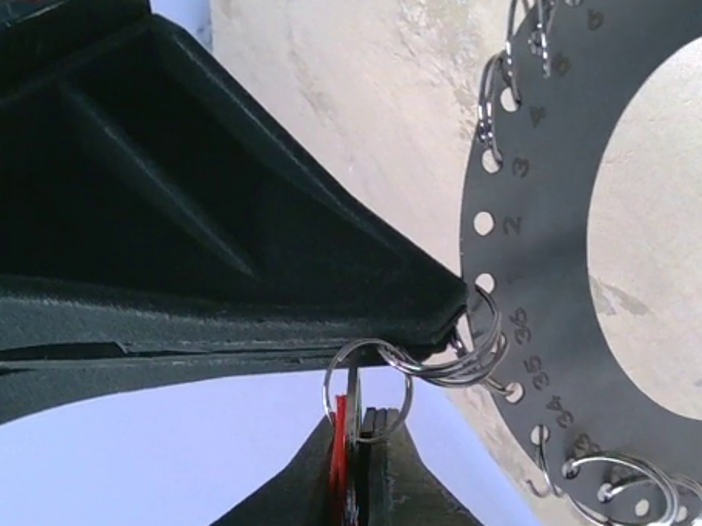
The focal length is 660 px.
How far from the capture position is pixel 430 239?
589mm

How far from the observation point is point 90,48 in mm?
124

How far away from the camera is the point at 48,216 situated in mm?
116

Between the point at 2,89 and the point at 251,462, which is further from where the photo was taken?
the point at 251,462

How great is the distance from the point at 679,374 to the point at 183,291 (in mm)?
374

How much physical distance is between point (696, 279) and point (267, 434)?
48.6 centimetres

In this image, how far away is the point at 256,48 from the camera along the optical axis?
731 mm

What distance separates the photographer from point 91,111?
0.119 metres

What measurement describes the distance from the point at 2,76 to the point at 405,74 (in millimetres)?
427

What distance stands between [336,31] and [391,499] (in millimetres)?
536

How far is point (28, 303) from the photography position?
3.99 inches

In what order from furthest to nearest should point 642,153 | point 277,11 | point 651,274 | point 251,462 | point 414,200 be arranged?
1. point 251,462
2. point 277,11
3. point 414,200
4. point 651,274
5. point 642,153

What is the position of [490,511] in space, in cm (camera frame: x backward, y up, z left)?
(-69.2, -27.1, -15.2)

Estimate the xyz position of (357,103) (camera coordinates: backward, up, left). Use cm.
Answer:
(-59.7, 13.9, -0.7)

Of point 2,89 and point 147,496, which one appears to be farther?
point 147,496

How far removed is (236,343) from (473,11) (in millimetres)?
364

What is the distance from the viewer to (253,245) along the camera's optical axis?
0.118 meters

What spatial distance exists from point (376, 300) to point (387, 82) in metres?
0.450

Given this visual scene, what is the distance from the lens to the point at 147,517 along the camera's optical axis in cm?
65.3

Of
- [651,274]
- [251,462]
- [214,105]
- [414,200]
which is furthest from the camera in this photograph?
[251,462]

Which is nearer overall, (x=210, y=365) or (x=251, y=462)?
(x=210, y=365)

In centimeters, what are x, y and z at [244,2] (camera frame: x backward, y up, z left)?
(-70.9, 26.7, 10.8)

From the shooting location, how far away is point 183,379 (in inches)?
4.87
